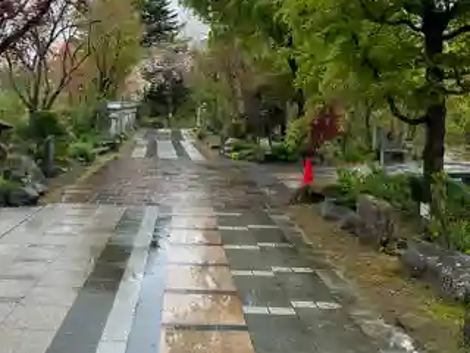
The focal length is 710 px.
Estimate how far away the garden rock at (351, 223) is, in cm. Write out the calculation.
Edges: (354, 210), (354, 235)
True size ≈ 34.3 cm
Size in the image = 235 - 210 = 25 px
Distance = focal length × true size / size in the image = 710 × 34.3 / 25 = 974.1 cm
